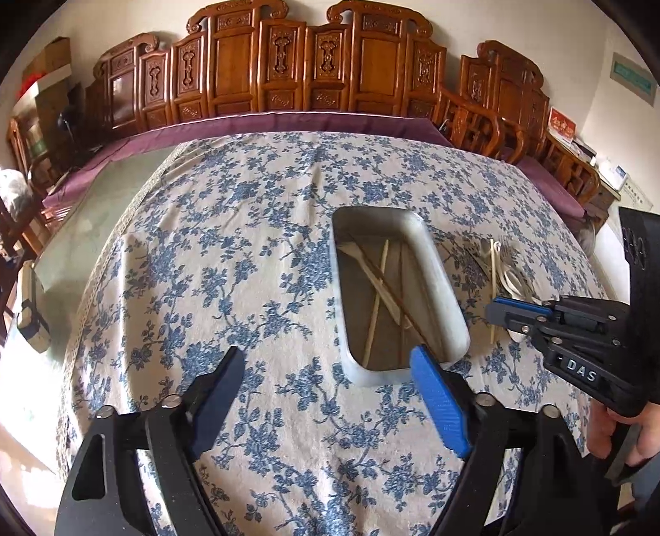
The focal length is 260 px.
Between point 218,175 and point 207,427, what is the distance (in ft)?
1.606

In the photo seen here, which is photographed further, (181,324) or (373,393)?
(181,324)

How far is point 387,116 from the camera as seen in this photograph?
106.6cm

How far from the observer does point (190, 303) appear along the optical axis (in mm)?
276

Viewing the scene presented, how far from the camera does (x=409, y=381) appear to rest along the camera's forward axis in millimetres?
233

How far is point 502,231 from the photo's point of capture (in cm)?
41.0

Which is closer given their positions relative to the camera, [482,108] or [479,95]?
[482,108]

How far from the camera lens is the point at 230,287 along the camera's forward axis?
0.967 feet

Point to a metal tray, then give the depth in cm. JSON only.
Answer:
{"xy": [444, 289], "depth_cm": 26.2}

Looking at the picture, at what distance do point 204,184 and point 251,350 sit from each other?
0.347m

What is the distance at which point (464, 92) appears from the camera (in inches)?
39.11

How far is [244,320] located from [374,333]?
14.3 centimetres

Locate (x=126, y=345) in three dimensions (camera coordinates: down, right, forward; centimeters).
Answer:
(8.4, -23.0, 21.5)

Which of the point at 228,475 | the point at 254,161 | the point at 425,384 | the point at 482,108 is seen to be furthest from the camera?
the point at 482,108

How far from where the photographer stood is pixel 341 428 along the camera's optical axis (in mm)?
206

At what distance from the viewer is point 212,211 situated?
1.254 ft

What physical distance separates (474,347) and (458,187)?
0.364m

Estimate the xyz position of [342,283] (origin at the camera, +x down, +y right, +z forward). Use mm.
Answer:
(18, 15, 308)
